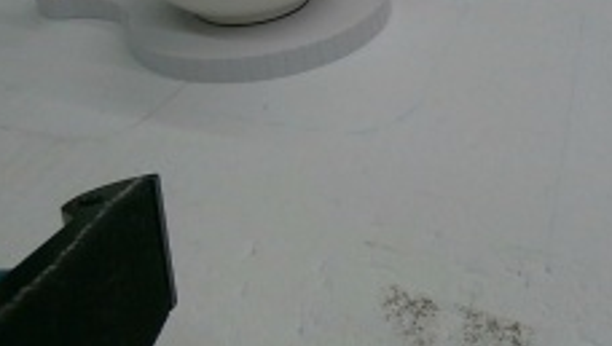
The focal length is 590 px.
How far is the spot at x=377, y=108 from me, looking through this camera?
28.8 centimeters

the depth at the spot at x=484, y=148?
25.2 centimeters

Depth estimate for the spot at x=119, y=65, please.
35.7 centimeters

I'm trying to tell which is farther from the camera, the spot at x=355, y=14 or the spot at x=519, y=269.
the spot at x=355, y=14

